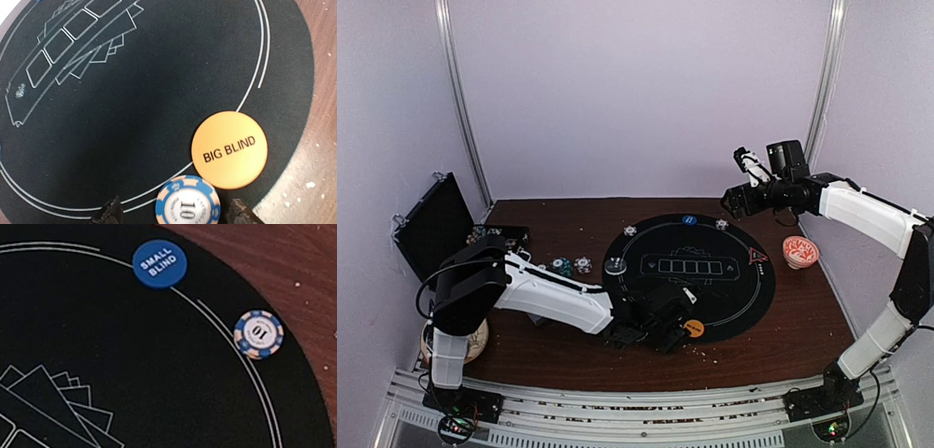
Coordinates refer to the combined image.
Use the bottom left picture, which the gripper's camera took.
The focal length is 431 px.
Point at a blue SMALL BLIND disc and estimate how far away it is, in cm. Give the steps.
Pixel: (159, 263)
Endpoints: (132, 263), (186, 263)
Span in pixels = 186 - 132 = 54 px
Real span: about 4.8 cm
Depth = focal length * real span / span in pixels = 431 * 4.8 / 54 = 38.3 cm
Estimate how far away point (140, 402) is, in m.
0.321
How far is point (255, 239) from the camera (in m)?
0.404
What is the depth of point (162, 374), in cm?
33.3
